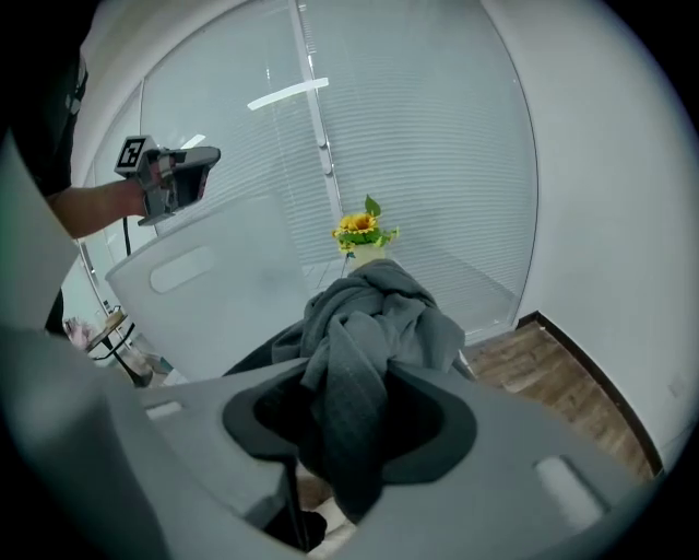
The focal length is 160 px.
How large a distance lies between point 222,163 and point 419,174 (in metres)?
0.857

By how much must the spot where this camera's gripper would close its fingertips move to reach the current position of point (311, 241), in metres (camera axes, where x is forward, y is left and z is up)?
(0.590, 0.160, 0.213)

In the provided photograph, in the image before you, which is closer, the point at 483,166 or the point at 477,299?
the point at 483,166

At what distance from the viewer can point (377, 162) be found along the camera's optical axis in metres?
0.560

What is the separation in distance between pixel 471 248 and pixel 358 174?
0.632m

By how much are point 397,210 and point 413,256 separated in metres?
0.220

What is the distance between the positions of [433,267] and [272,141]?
901mm

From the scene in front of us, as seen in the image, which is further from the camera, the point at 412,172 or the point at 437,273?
the point at 437,273

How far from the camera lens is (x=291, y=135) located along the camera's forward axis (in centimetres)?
51.2

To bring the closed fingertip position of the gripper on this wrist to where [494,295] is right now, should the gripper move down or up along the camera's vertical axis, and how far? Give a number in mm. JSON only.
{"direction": "down", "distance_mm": 57}

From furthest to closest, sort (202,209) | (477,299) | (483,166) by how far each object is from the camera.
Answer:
(477,299) → (202,209) → (483,166)

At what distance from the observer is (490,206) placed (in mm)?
609

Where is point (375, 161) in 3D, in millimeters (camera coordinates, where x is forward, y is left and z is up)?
(558, -97, 452)

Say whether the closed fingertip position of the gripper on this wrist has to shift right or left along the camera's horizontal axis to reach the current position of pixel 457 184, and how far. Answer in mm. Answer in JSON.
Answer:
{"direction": "right", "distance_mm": 467}

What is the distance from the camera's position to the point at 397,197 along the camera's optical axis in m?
0.616

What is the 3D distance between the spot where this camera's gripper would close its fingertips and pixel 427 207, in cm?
71.4

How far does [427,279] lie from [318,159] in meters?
0.724

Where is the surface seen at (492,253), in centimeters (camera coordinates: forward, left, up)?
(70.7, -74.8, 13.1)

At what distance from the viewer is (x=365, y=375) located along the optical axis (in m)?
0.082

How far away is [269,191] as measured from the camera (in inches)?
23.89

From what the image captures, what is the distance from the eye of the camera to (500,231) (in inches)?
25.88

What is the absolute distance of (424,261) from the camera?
0.732m

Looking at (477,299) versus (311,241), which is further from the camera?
(477,299)

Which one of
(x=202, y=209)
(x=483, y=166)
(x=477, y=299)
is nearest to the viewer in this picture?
(x=483, y=166)

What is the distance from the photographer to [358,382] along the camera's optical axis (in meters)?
0.080

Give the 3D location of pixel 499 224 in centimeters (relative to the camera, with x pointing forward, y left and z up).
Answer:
(64.3, -75.6, 26.9)

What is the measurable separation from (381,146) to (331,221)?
0.364 meters
